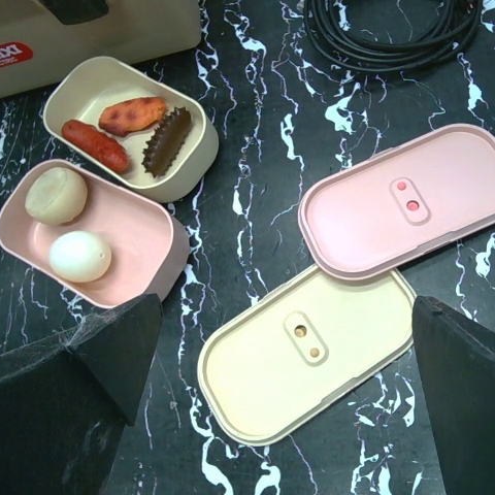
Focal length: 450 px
More than 10 cm wide: is that true of the white egg at (78, 250)? nope
